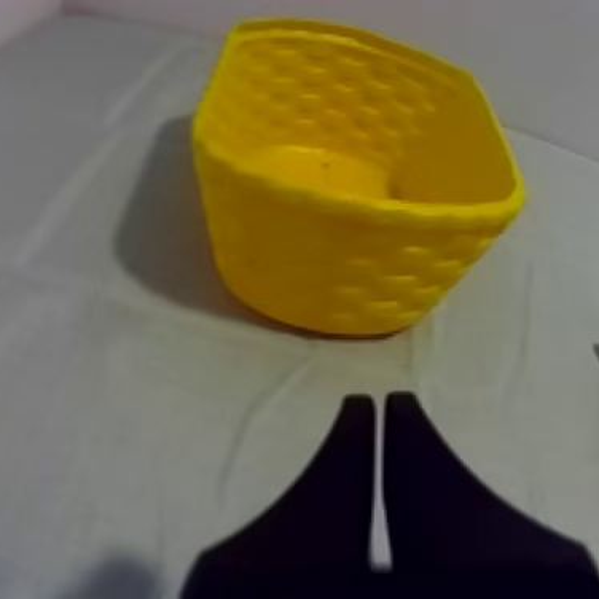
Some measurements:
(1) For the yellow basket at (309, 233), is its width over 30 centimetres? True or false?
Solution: false
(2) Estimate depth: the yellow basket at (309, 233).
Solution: 30.0 centimetres
